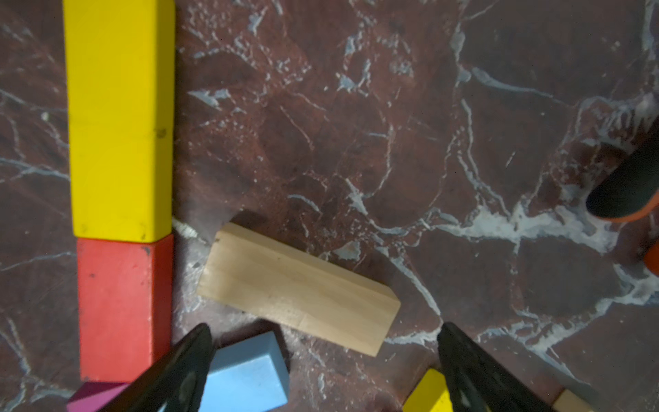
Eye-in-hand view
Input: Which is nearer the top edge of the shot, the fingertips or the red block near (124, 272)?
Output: the red block near (124, 272)
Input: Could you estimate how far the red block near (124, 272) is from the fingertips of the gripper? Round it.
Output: 9 centimeters
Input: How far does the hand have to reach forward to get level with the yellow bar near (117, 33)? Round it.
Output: 3 centimeters
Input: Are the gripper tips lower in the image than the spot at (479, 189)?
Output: yes
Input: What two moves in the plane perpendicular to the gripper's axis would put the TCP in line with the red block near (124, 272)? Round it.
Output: 8 centimeters left; 2 centimeters up
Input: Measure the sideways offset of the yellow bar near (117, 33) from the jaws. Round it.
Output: 7 centimeters left
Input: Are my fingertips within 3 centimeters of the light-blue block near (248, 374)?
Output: no
